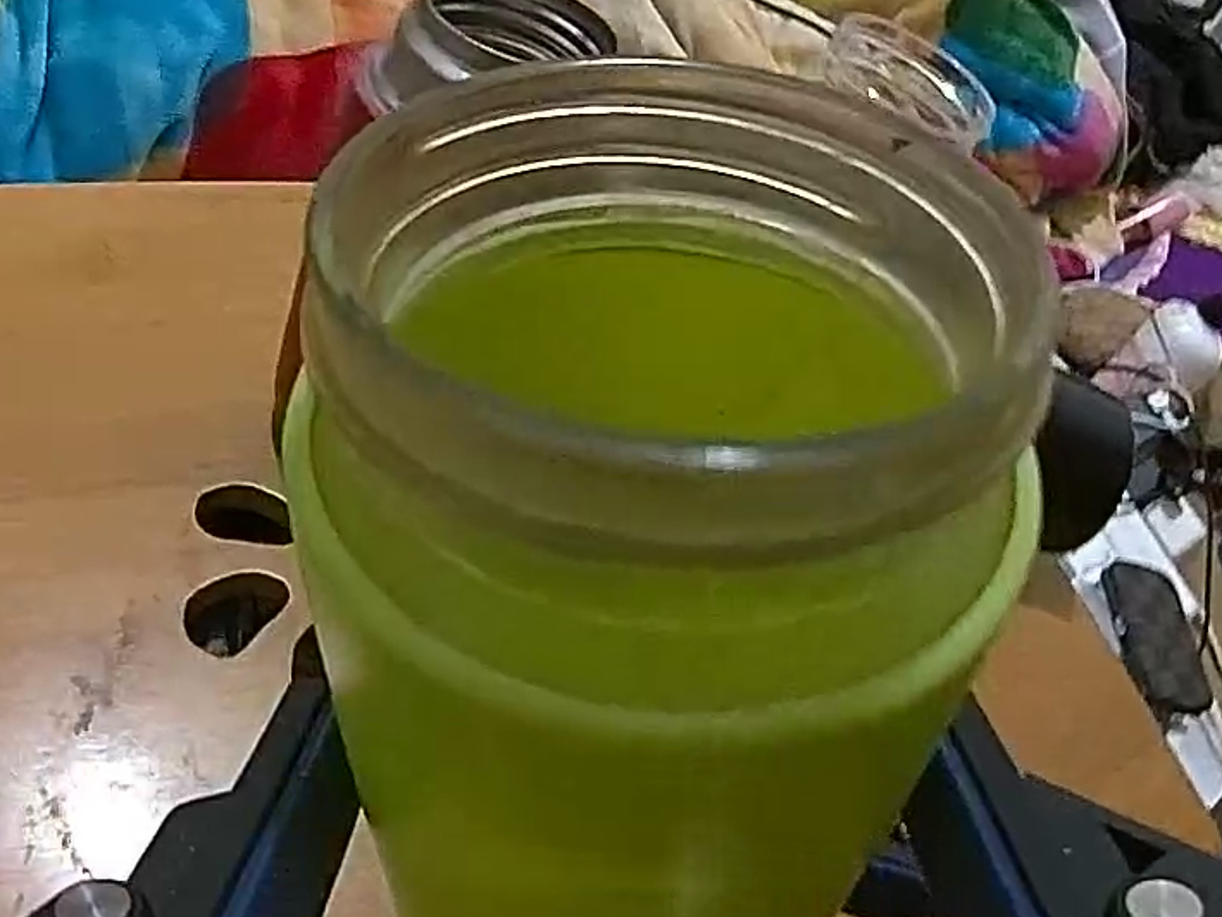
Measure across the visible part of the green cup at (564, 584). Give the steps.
Actual span ≈ 5.2 cm
Edge pixels: (298, 554), (998, 635)
Span in pixels = √((998 - 298)² + (635 - 554)²) = 705 px
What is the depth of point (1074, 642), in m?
0.36
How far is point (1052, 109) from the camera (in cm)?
81.7
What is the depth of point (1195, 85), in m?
1.01
